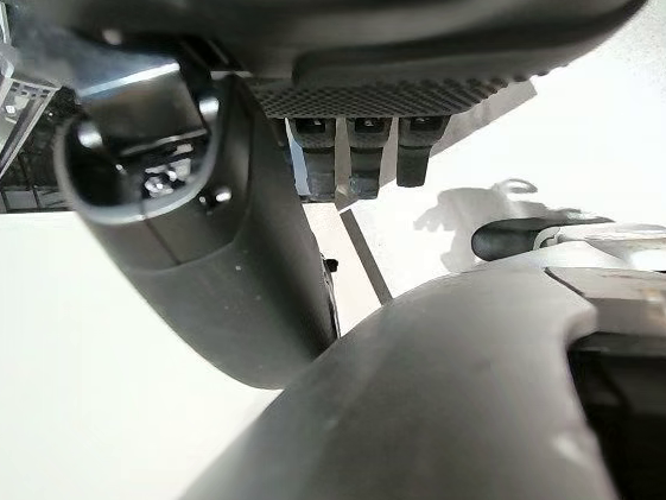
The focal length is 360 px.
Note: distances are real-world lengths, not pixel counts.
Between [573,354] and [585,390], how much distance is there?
0.011 metres

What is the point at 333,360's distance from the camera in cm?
7.7

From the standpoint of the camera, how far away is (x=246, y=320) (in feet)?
0.221

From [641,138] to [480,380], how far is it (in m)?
0.593

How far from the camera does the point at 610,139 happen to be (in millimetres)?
498

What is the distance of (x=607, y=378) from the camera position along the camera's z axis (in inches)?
2.83

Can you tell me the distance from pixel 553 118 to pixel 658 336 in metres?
0.550

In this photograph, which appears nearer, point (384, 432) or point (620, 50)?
point (384, 432)

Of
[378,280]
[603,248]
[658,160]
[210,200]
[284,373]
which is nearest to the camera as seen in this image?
[210,200]

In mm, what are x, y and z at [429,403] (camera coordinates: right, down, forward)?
(17, 28, 64)

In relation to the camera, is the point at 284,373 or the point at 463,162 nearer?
the point at 284,373

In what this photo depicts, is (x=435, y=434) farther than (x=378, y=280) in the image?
No

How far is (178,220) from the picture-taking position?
4.8cm

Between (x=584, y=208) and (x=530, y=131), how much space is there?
138 mm

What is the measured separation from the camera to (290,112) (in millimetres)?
80

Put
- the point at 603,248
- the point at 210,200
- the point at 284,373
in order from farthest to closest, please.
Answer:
the point at 603,248, the point at 284,373, the point at 210,200

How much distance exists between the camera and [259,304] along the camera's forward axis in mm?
65

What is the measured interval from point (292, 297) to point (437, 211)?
60.5cm

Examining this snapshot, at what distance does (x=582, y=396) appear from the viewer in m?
0.067

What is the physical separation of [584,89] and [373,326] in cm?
59.2

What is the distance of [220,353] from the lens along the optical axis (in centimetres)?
7.5

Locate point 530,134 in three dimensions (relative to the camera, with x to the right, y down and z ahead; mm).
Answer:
(294, -172, 543)

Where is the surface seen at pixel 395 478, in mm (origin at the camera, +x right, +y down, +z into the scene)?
(9, 32, 50)
